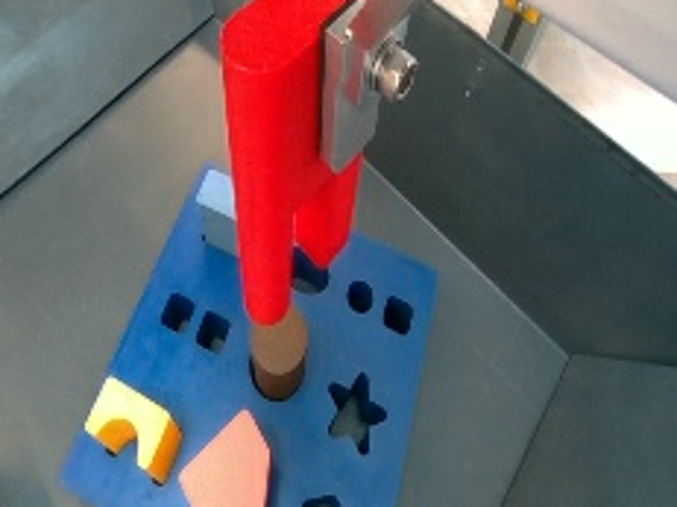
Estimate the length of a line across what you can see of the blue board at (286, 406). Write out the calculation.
True size ≈ 23.0 cm
Opposite edges: (118, 347), (406, 448)
Apparent size = sqrt((406 - 118)^2 + (448 - 347)^2) = 305 px
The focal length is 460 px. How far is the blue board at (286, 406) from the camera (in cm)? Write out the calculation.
Depth = focal length * true size / apparent size = 460 * 23.0 / 305 = 34.7 cm
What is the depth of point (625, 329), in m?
0.375
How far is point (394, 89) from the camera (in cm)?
11.6
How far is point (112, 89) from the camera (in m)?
0.523
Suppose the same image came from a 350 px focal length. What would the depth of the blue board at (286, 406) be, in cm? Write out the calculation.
Depth = focal length * true size / apparent size = 350 * 23.0 / 305 = 26.4 cm
